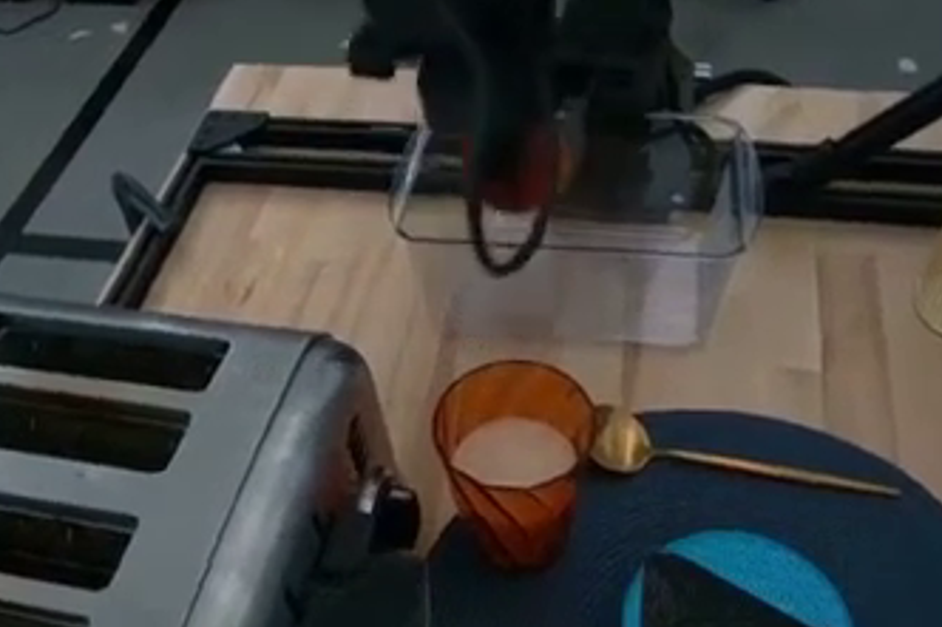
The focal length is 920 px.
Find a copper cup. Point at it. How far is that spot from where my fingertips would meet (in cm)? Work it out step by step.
Where the fingertips would meet: pixel (553, 606), depth ≈ 11.0 cm
Copper cup: pixel (514, 509), depth ≈ 49.9 cm
Forward = object depth - fingertip depth = 49.9 - 11.0 = 38.9 cm
Right of the fingertips ≈ 1.5 cm
Down from the fingertips ≈ 1.5 cm
Total distance = sqrt(forward^2 + right^2 + down^2) = sqrt(38.9^2 + 1.5^2 + 1.5^2) = 39.0 cm
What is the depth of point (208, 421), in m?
0.42
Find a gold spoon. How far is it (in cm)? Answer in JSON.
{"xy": [622, 452], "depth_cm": 60.9}
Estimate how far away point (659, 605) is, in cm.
10.3
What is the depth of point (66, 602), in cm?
36.8
